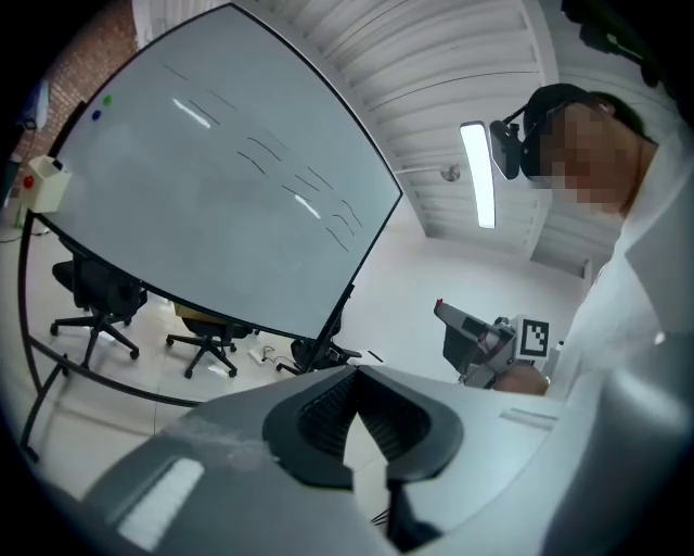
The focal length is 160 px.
Prompt: Find out if the point at [424, 311] is farther than 4600 mm from the camera
Answer yes or no.
Response: No.

Prompt: How far apart, point to point, are the point at [394, 207] and the whiteboard at [217, 185]? (Unit: mm)
Response: 750 mm.

Prompt: What's the camera's distance to the whiteboard at [217, 185]? (Unit: mm)
Response: 327 mm.

